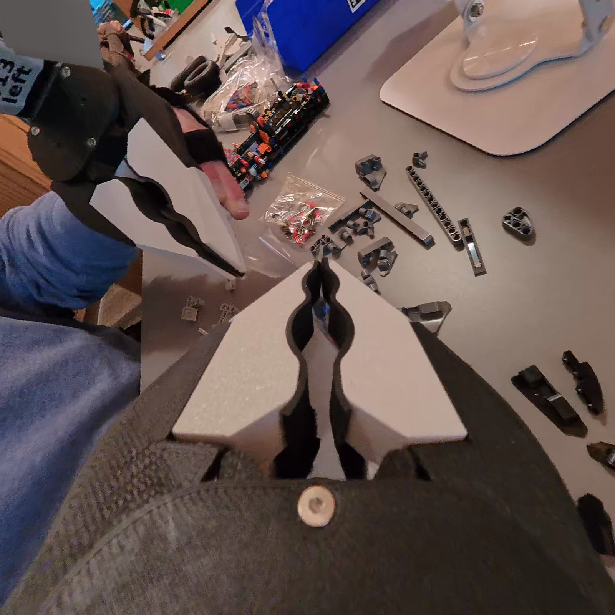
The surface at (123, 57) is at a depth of 1885 millimetres.
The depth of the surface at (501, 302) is 199 millimetres.
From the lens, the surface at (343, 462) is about 212 millimetres away.
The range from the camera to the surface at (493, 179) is 238 millimetres.
